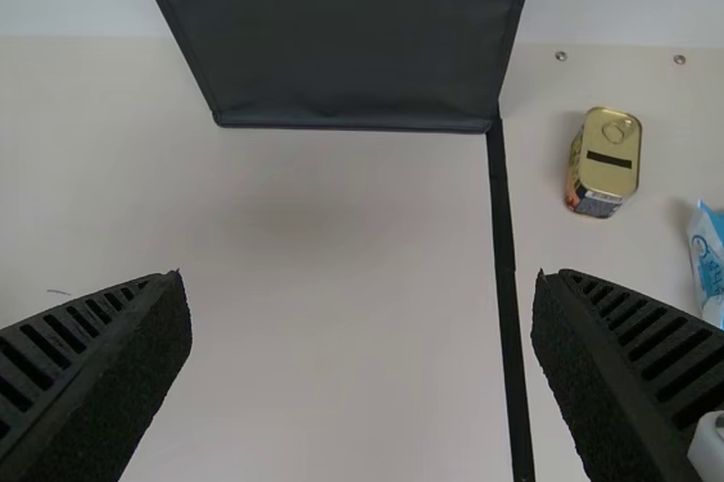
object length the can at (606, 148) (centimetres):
10.9
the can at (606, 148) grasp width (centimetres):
6.1
